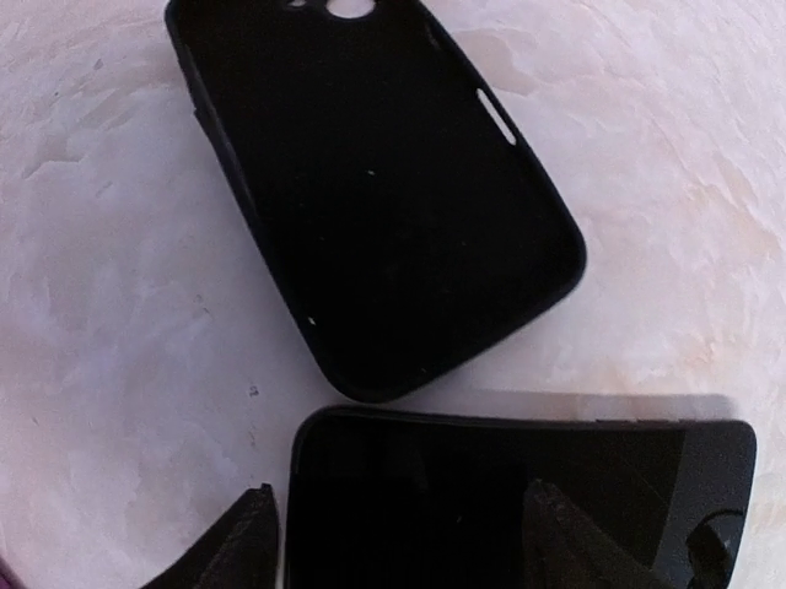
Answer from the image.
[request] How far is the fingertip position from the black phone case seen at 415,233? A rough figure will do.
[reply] 7cm.
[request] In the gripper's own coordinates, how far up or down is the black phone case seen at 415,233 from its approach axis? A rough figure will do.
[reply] 5cm up.
